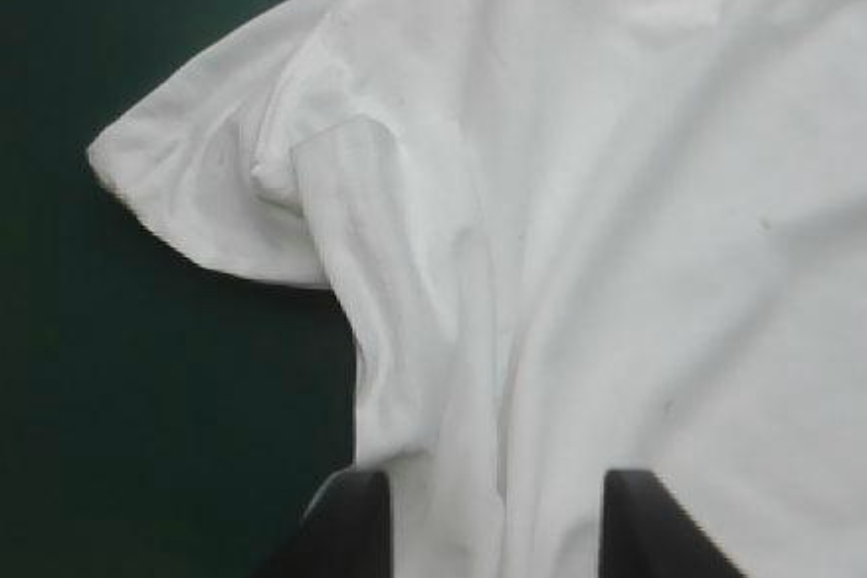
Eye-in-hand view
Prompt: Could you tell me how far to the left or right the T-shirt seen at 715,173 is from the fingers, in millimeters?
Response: right by 84

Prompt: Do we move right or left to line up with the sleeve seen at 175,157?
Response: left

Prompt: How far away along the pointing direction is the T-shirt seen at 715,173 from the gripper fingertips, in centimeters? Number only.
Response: 25.9

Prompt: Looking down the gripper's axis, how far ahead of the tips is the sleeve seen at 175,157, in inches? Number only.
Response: 10.0

